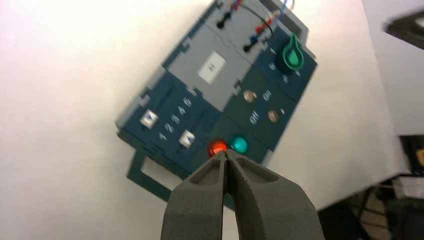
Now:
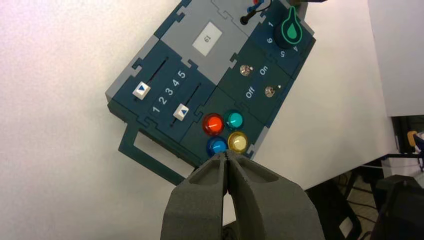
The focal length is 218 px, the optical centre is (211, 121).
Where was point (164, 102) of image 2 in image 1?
[171, 129]
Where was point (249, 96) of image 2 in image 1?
[253, 120]
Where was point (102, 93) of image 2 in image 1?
[112, 121]
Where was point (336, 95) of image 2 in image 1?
[341, 116]
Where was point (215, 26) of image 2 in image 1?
[219, 55]
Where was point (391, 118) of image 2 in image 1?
[399, 137]
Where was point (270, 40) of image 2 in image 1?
[273, 66]
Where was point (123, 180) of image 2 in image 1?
[131, 204]
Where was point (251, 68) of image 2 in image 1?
[254, 94]
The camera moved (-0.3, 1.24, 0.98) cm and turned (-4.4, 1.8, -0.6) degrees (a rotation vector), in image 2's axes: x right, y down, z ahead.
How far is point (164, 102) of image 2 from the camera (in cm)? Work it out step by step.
Same point in image 1: (171, 129)
Lens distortion: small
With the camera's turn undone = (171, 129) rotated by (4.4, -1.8, 0.6) degrees = (164, 112)
Disparity in y = 112 - 102 = 10 px
Pixels from centre = 112 - 121 = -9 px
Depth = (focal length · move down - pixels from centre · move ahead) / disparity = (218 · 1.24 - (-9) · 0.98) / 10 = (270.32 - (-8.82)) / 10 = 279.14 / 10 = 27.9 cm
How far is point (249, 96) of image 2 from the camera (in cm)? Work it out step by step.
Same point in image 1: (253, 120)
Lens distortion: small
With the camera's turn undone = (253, 120) rotated by (4.4, -1.8, 0.6) degrees = (246, 104)
Disparity in y = 104 - 96 = 8 px, too small to triangulate
Estimated depth ≈ 33.3 cm
